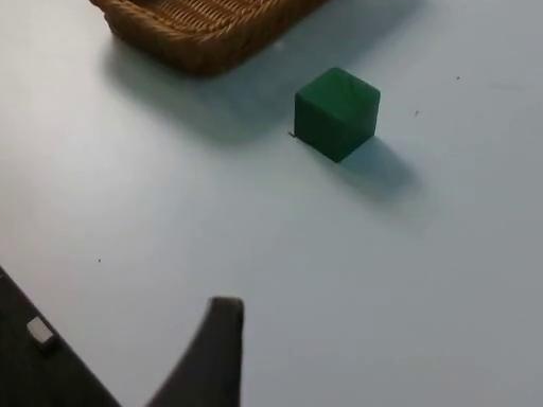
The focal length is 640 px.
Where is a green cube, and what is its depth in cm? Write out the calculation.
Position in the image: (337, 105)
Edges: (314, 147), (357, 78)
Size in pixels = √((357 − 314)² + (147 − 78)²) = 81 px
Actual size ≈ 6.6 cm
Depth = focal length × actual size ÷ size in pixels = 640 × 6.6 ÷ 81 = 52.1 cm
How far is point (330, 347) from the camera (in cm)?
42.1
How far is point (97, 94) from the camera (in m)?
0.597
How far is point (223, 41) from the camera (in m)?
0.559
